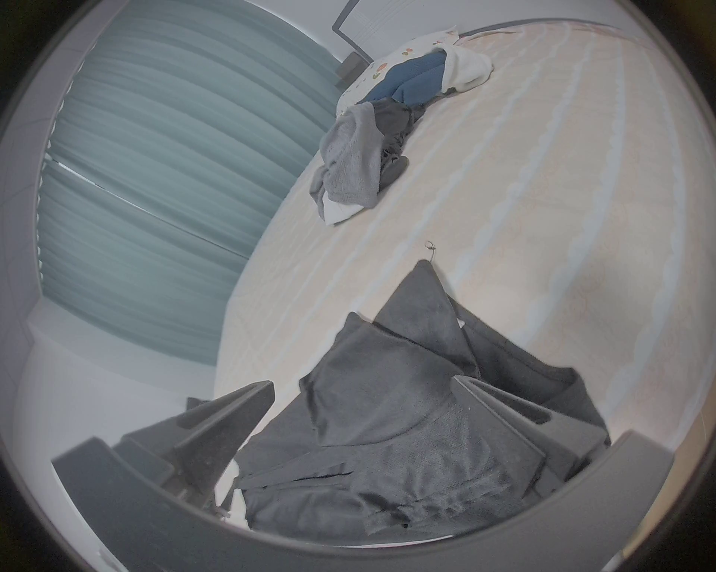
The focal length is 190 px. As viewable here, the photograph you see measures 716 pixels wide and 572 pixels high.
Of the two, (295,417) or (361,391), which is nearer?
(361,391)

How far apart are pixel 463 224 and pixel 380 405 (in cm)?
19.3

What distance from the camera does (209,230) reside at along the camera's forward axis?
50.34 inches

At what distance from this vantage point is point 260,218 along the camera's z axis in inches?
55.25

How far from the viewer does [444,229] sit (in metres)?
0.191

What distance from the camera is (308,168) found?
0.944 meters

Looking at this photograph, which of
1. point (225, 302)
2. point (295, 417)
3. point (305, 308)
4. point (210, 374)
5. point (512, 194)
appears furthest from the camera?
point (210, 374)

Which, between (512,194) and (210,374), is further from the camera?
(210,374)

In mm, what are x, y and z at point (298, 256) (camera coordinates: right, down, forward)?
(-144, -72, 464)

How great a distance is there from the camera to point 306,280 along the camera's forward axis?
0.382 meters

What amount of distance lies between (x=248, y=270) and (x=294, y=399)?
3.318 ft

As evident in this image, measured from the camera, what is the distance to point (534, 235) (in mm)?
121

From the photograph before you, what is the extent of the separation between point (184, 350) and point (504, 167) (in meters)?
2.930

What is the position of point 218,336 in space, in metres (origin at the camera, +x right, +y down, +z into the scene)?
(-1.610, 0.586, 1.909)

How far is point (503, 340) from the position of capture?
4.62 inches

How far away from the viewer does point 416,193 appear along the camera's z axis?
0.794ft

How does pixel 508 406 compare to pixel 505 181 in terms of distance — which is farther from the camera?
pixel 505 181

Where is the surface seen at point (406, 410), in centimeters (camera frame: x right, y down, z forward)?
(4.1, 10.4, 14.3)

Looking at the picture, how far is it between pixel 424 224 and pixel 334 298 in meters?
0.162

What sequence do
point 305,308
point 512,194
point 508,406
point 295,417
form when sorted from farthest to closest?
point 305,308, point 295,417, point 512,194, point 508,406

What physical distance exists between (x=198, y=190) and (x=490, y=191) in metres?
1.700

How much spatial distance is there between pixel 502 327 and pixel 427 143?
0.999ft

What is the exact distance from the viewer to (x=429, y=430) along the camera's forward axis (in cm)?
12.6
